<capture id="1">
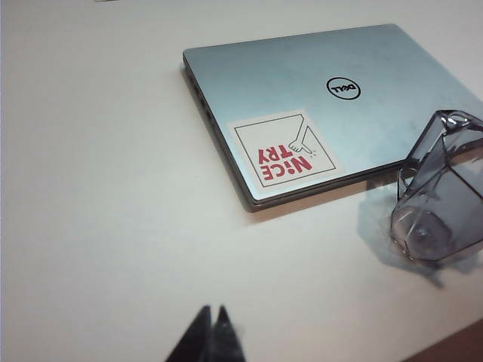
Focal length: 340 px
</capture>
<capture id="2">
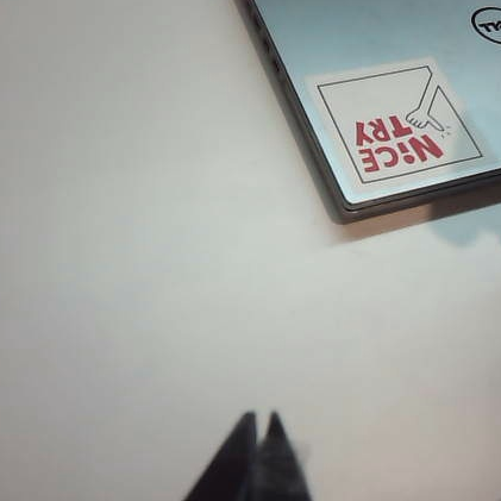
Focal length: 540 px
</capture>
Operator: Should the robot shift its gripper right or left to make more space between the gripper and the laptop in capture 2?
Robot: left
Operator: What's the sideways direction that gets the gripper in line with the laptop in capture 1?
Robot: right
